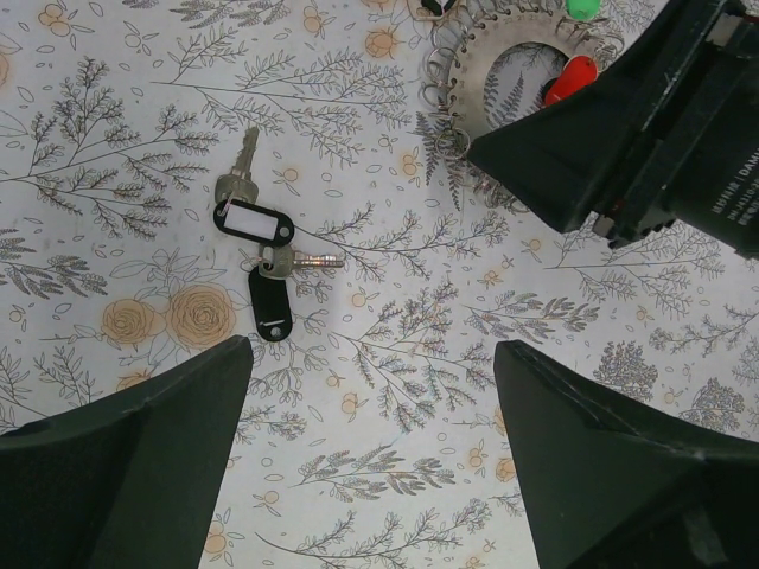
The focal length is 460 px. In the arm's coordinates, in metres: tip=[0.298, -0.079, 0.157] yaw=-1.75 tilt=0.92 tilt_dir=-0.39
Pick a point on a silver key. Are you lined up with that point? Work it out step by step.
Silver key: at (278, 263)
Where the gripper would land if it went straight down: (313, 323)
Error right in the picture ≈ -0.022 m
Error up in the picture ≈ 0.038 m
Picture right, in the arm's axes = (cos(yaw), sin(yaw)) = (cos(-1.75), sin(-1.75)) = (-0.178, -0.984)
Picture up, in the arm's axes = (-sin(yaw), cos(yaw)) = (0.984, -0.178)
Move = error right · picture right + error up · picture up = -0.022 · (-0.178, -0.984) + 0.038 · (0.984, -0.178) = (0.041, 0.015) m
Target = tip + move = (0.298, -0.079) + (0.041, 0.015) = (0.339, -0.064) m
Length of the move = √(0.041² + 0.015²) = 0.044 m
Lined up (within 0.02 m)? 0.044 ≥ 0.02, so no
